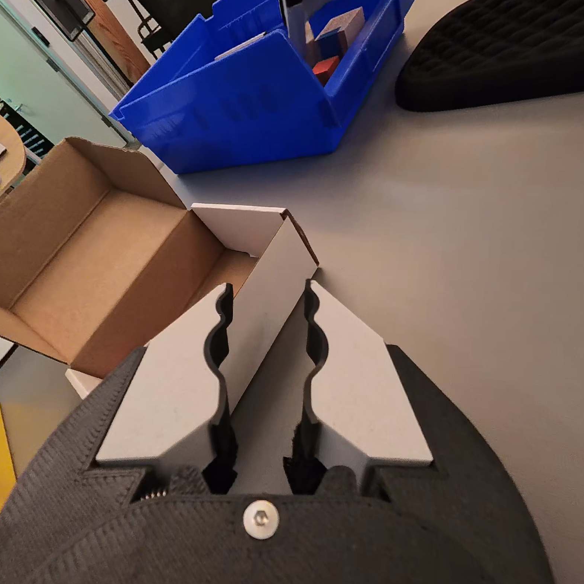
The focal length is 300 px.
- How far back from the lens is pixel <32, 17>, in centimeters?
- 286.3 centimeters, roughly.
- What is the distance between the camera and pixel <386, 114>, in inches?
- Around 11.2 inches.
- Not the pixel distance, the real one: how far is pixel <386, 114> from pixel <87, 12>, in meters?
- Around 2.639 meters, point to point.
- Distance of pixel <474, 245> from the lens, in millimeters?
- The camera is 177 millimeters from pixel <474, 245>.
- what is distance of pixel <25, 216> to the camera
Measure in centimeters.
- Around 23.9 centimeters.
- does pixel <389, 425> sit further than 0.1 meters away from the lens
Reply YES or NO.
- NO.
